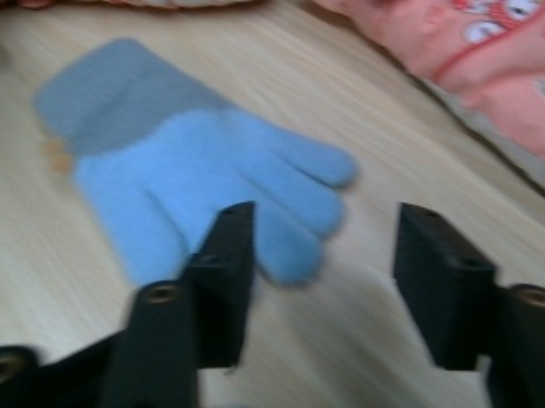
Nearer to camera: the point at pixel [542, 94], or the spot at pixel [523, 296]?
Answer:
The spot at pixel [523, 296].
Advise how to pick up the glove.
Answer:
Close the gripper on a fold of the soft fabric and lift it gently.
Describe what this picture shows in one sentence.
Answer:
A blue glove with a grey-blue cuff lies on a light wood-grain surface in front of a black gripper, with a pink patterned fabric item at the upper right.
